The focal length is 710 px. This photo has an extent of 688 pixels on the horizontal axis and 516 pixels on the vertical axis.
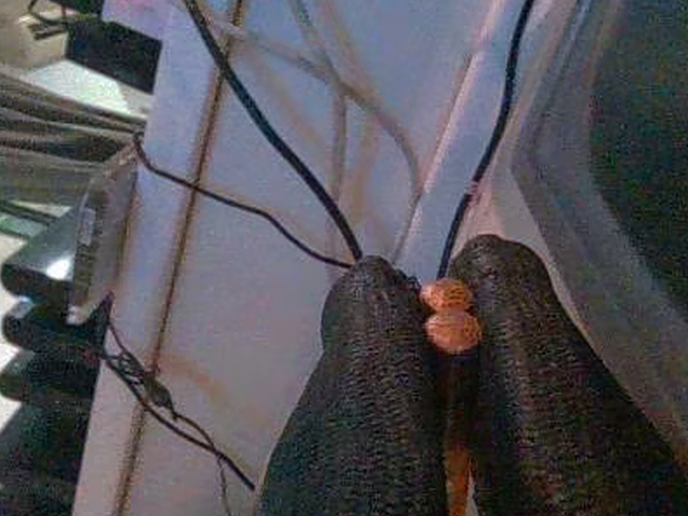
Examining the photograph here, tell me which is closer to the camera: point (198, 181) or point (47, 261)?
point (198, 181)

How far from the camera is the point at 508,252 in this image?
9.4 cm

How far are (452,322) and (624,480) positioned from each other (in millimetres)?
29

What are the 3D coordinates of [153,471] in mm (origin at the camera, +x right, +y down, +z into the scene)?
(-169, 191, 642)

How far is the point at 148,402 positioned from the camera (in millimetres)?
597

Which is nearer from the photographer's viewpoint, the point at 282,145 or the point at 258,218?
the point at 282,145

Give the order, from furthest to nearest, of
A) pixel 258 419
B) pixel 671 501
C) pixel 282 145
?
pixel 258 419 → pixel 282 145 → pixel 671 501

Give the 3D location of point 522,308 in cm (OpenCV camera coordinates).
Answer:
(2.1, 0.6, 8.1)

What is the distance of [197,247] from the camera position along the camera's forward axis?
1.721ft

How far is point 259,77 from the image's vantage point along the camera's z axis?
1.511 ft

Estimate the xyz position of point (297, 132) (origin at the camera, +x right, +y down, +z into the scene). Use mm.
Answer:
(-31, -84, 476)

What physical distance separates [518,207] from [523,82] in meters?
0.10

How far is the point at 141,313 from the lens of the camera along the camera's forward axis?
549mm

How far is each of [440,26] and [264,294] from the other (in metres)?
0.23

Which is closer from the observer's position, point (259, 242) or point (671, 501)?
point (671, 501)

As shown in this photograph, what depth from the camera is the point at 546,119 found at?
0.39 m

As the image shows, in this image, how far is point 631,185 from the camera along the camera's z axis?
0.31 m

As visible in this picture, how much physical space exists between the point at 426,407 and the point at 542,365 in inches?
0.51

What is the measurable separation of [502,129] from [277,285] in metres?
0.20

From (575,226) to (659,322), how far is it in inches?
3.86

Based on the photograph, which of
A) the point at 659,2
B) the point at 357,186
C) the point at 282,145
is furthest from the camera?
the point at 357,186

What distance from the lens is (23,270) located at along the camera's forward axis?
604mm

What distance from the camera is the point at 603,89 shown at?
34.3cm
